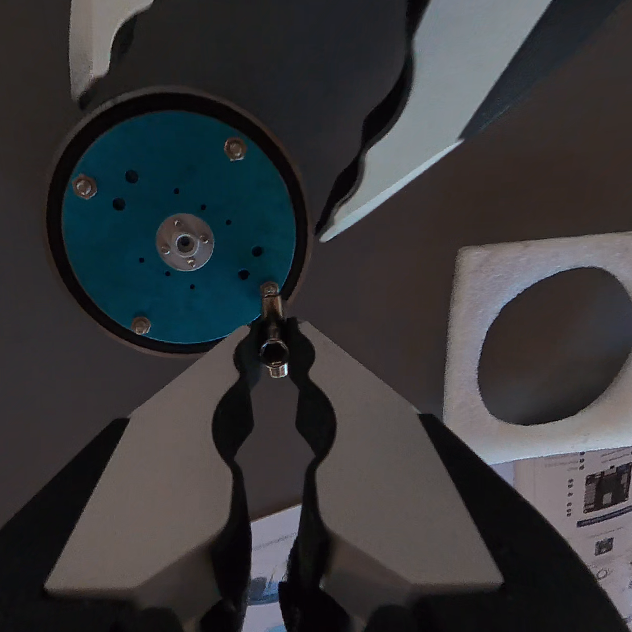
The distance from the camera to the spot at [179, 386] comes out to 101 mm.
The scene depth at the spot at [173, 448] is 83 mm.
Comparing how far the spot at [314, 219] and the spot at [103, 120] are from the camera, the farther is the spot at [314, 219].
From where the picture was taken, the spot at [378, 65] is about 188 mm away.
The estimated depth of the spot at [240, 617] from the camera is 267 mm.
The spot at [391, 335] lies at roughly 232 mm from the camera.
